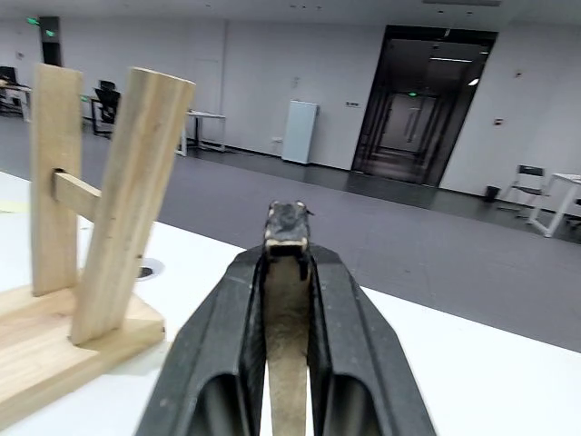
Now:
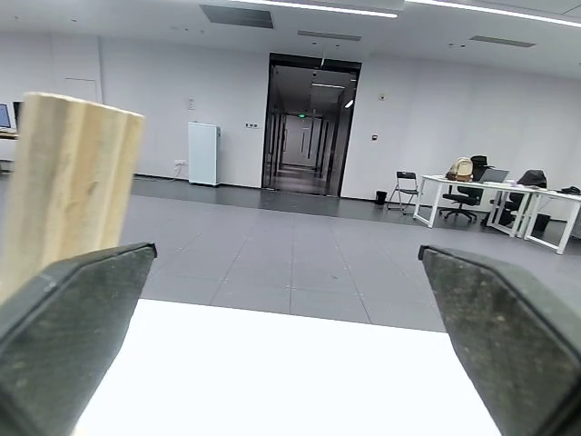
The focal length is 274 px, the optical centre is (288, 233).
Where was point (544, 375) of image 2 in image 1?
on the gripper
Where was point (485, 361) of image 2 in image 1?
on the gripper
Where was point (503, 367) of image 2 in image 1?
on the gripper
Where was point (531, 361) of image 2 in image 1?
on the gripper
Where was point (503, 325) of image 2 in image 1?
on the gripper
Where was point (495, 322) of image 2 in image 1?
on the gripper
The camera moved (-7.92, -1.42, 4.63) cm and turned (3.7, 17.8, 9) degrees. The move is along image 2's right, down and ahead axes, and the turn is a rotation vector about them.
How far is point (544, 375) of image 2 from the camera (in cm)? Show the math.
Same point in image 1: it moves with the camera, so can't triangulate
Depth by eye ≈ 5.0 cm
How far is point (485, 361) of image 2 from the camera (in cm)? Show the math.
Same point in image 1: it moves with the camera, so can't triangulate
Depth by eye ≈ 6.7 cm
